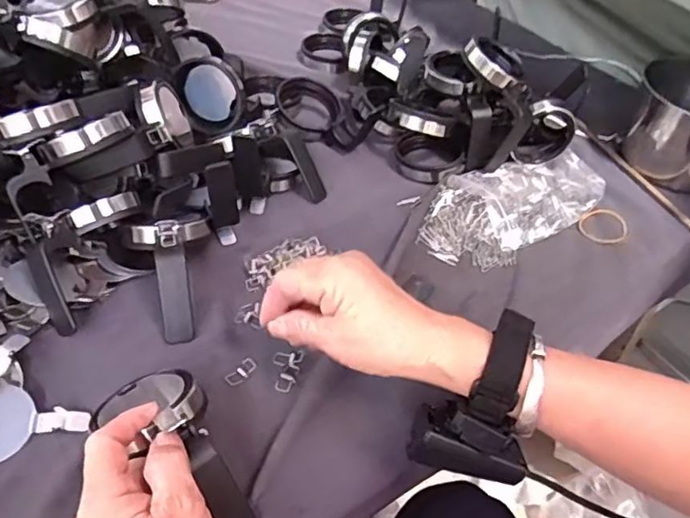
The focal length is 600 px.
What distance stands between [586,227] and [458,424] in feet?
1.05

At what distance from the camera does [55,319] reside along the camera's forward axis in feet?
1.53

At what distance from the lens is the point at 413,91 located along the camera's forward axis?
672 millimetres

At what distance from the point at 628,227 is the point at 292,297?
375 mm

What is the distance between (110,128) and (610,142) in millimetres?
529

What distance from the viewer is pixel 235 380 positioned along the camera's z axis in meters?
0.44

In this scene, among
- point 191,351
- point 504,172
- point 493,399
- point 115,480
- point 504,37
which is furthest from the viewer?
point 504,37

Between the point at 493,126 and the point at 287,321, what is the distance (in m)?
0.34

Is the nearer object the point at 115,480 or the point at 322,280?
the point at 115,480

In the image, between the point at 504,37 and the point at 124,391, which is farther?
the point at 504,37

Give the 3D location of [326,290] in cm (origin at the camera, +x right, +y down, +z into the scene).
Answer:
(-1.1, 1.9, 35.8)

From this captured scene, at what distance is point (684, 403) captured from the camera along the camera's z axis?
32.4 centimetres

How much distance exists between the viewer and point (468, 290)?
1.700 ft

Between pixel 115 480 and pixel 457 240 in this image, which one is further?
pixel 457 240

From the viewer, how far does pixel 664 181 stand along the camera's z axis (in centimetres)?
63.9

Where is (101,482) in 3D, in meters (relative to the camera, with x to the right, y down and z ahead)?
(-0.126, 0.117, 0.310)

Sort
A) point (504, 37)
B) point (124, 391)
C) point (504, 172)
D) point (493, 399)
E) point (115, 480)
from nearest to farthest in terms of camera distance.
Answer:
point (115, 480) < point (493, 399) < point (124, 391) < point (504, 172) < point (504, 37)

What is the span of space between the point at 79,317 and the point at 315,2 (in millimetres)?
602

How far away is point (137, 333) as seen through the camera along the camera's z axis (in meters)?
0.47

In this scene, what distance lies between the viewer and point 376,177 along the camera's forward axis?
0.63 metres

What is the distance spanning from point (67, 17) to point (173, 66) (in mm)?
94

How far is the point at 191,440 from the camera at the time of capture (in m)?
0.35

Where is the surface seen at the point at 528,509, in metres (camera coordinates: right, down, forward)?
(0.276, 0.377, 0.862)
